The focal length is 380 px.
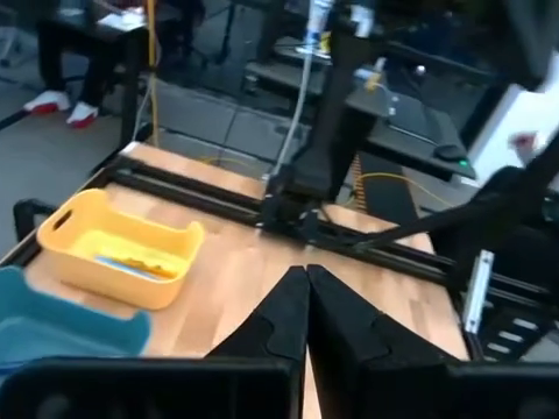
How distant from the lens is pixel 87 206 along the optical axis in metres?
0.57

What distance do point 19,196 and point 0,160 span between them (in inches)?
13.35

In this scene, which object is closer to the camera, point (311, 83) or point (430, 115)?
point (311, 83)

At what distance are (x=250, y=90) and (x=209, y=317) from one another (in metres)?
0.84

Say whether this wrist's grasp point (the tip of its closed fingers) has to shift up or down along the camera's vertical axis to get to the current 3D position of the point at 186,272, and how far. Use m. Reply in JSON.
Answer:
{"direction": "down", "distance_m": 0.073}

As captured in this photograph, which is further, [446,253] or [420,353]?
[446,253]

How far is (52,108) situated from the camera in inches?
96.92

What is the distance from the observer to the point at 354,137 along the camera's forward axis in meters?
1.17

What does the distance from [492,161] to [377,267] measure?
2866 millimetres

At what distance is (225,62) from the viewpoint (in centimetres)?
349.1

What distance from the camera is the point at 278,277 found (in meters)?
0.65

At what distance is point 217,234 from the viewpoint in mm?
693

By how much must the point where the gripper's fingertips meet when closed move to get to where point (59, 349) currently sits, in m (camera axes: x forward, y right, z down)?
(0.330, -0.270, 0.148)

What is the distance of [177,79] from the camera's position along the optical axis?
10.670 feet

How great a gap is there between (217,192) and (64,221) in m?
0.31

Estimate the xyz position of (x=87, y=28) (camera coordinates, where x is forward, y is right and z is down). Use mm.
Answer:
(1624, -841, -795)

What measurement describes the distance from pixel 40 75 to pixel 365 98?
2373mm

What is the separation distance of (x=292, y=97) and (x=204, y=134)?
67.73 inches

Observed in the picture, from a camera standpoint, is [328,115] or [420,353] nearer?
[420,353]

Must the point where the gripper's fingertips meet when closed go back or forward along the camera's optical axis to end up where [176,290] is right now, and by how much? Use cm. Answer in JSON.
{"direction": "forward", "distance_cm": 40.4}

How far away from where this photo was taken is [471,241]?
71.1cm

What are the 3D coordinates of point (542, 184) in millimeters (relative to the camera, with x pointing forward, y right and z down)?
(619, 426, -41)

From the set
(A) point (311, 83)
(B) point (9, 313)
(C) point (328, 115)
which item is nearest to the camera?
(B) point (9, 313)

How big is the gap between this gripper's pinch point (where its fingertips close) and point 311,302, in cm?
2.6

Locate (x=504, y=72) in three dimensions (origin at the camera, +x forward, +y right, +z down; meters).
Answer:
(0.271, 0.160, -0.097)

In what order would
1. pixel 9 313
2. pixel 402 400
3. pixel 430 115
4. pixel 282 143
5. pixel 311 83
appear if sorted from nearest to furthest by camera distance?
pixel 402 400, pixel 9 313, pixel 311 83, pixel 430 115, pixel 282 143

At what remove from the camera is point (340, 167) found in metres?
1.23
